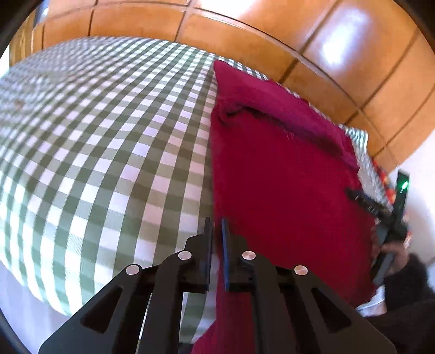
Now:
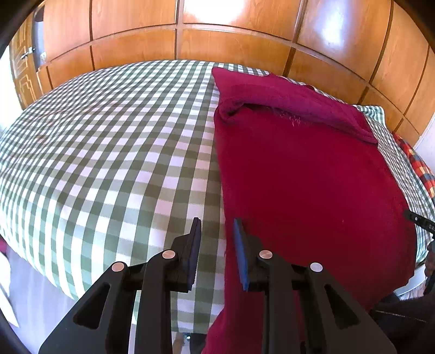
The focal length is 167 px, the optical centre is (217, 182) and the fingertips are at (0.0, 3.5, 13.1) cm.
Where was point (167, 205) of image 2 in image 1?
[156, 211]
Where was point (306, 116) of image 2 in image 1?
[300, 131]
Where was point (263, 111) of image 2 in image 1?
[261, 118]
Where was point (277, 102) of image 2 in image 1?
[275, 112]
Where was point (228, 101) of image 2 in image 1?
[230, 102]
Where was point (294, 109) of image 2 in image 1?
[291, 122]
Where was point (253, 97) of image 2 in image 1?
[254, 102]
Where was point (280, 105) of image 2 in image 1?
[278, 116]
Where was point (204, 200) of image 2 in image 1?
[198, 210]
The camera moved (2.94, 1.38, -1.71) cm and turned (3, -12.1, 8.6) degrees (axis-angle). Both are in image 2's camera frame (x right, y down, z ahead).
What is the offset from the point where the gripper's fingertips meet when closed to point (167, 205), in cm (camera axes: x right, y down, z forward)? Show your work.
Match in image 1: (156, 211)
Lens distortion: small
With the camera's turn undone = (156, 211) rotated by (-3, 12.1, -8.6) degrees = (198, 224)
Parallax in x = 198 − 167 = 31 px
Pixels from centre = 198 − 217 = -19 px
Depth = (focal length × move right − pixels from centre × move ahead) ÷ parallax = (167 × 2.94 − (-19) × (-1.71)) ÷ 31 = (490.98 − 32.49) ÷ 31 = 458.49 ÷ 31 = 14.8 cm
Right of the camera ≈ -4.6 cm
Down from the camera ≈ 2.1 cm
From the fingertips = (right, down, depth) − fingertips = (-4.6, 2.1, 14.8) − (0.0, 3.5, 13.1) = (-4.6, -1.4, 1.7) cm
Between the fingers? no
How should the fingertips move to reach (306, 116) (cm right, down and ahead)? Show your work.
Match in image 1: (300, 131)
Lens distortion: too large to triangulate
Estimated depth ≈ 24.6 cm
Right of the camera ≈ 15.5 cm
Down from the camera ≈ -11.6 cm
From the fingertips = (right, down, depth) − fingertips = (15.5, -11.6, 24.6) − (0.0, 3.5, 13.1) = (15.5, -15.1, 11.5) cm
Between the fingers? no
